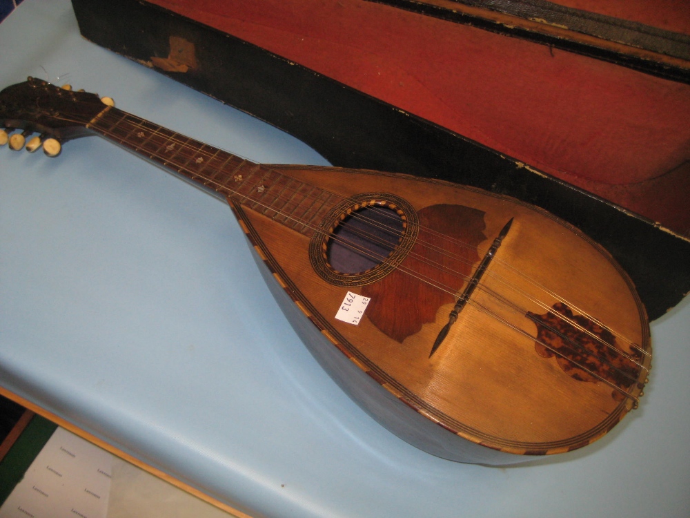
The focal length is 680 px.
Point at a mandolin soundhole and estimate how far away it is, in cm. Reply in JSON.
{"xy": [363, 240], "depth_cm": 49.4}
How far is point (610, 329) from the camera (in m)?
0.42
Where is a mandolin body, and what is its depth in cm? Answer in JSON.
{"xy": [479, 349], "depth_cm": 41.6}
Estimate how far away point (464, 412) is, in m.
0.40
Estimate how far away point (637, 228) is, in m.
0.46
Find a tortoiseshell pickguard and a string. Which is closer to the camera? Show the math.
Tortoiseshell pickguard: pixel (585, 349), depth ≈ 41.4 cm
String: pixel (277, 211), depth ≈ 48.0 cm
Comparison: 41.4 < 48.0
Closer to the camera: tortoiseshell pickguard
